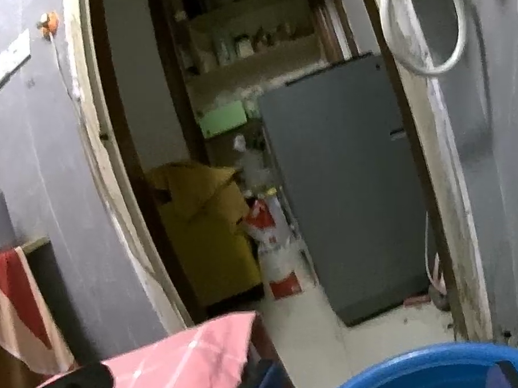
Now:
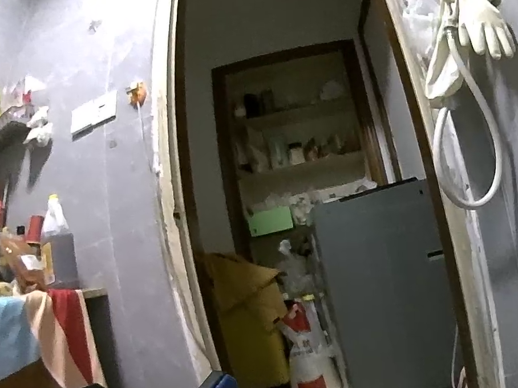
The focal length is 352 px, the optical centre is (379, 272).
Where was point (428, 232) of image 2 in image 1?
[389, 110]
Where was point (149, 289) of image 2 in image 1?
[88, 223]
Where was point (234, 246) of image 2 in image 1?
[188, 152]
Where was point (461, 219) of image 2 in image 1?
[422, 91]
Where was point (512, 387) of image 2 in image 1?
[490, 277]
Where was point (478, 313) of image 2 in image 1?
[448, 194]
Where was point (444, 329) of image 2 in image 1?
[413, 212]
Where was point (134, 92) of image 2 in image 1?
[45, 25]
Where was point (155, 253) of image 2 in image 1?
[87, 183]
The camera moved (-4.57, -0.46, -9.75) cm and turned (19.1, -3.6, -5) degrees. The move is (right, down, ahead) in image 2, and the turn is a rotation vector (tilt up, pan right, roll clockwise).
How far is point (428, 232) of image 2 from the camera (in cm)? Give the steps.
Same point in image 1: (389, 110)
Lens distortion: too large to triangulate
Estimated depth ≈ 123.6 cm
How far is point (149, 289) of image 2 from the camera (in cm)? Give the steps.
Same point in image 1: (88, 223)
Lens distortion: too large to triangulate
Estimated depth ≈ 72.9 cm
